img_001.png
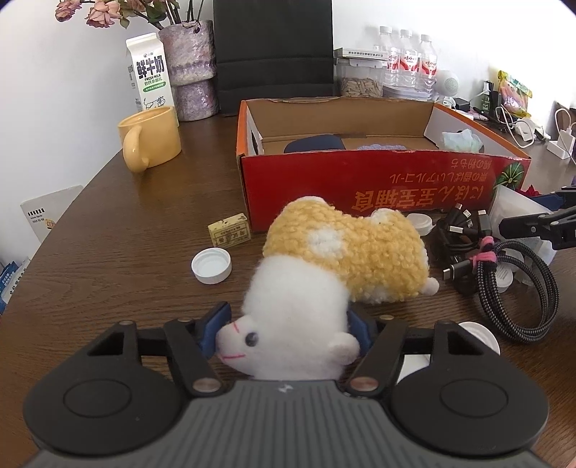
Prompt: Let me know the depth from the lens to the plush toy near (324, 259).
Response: Approx. 13.5 cm

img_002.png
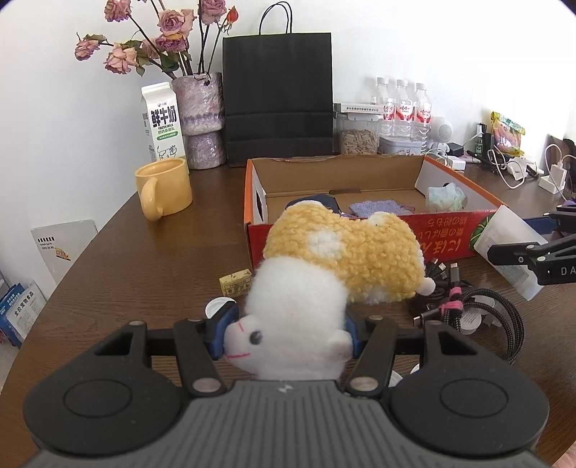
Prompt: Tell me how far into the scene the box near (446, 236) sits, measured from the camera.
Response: Approx. 26.3 cm

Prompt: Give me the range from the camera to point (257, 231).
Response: Approx. 23.5 cm

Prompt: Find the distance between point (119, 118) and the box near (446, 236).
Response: Approx. 84.7 cm

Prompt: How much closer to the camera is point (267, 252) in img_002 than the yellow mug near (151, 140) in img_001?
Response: 19.8 cm

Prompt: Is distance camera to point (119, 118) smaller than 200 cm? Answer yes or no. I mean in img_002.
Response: Yes

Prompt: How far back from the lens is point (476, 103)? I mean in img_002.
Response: Approx. 65.3 cm

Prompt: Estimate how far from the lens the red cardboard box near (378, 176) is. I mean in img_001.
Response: Approx. 20.3 cm

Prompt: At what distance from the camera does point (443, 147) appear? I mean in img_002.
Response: Approx. 69.2 cm

